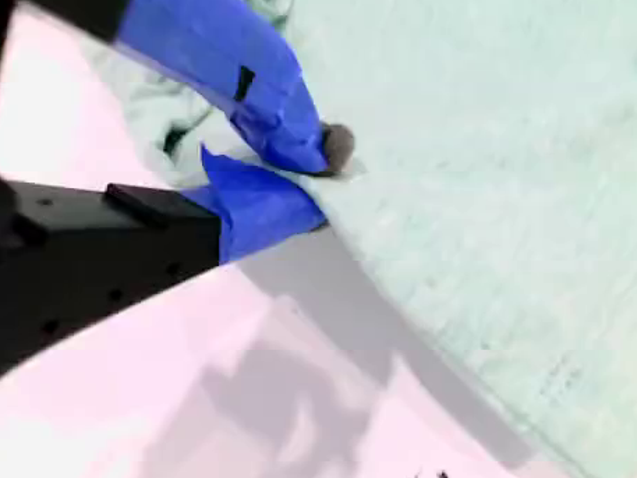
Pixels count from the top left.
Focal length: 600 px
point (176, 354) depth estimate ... 19.2 centimetres
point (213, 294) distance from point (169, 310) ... 1.6 centimetres
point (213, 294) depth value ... 19.2 centimetres
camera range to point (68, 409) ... 20.3 centimetres
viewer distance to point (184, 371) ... 18.8 centimetres
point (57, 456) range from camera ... 19.9 centimetres
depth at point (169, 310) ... 19.8 centimetres
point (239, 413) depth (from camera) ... 17.6 centimetres
